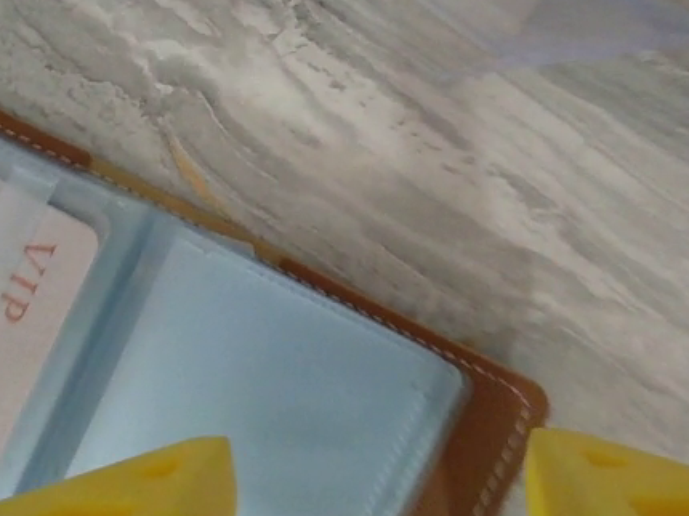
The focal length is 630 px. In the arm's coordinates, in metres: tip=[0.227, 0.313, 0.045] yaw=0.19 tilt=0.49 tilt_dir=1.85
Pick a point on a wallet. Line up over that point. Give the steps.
Wallet: at (68, 321)
Where the gripper would land: (386, 423)
Offset right in the picture ≈ -0.056 m
Offset up in the picture ≈ 0.020 m
Picture right, in the arm's axes = (cos(yaw), sin(yaw)) = (cos(0.19), sin(0.19)) = (0.982, 0.189)
Picture up, in the arm's axes = (-sin(yaw), cos(yaw)) = (-0.189, 0.982)
Move = offset right * picture right + offset up * picture up = -0.056 * (0.982, 0.189) + 0.020 * (-0.189, 0.982) = (-0.059, 0.009) m
New position = tip + move = (0.227, 0.313) + (-0.059, 0.009) = (0.168, 0.322) m
Length of the move = sqrt((-0.059)^2 + 0.009^2) = 0.060 m
Already lined up (within 0.02 m)? 0.060 >= 0.02, so no
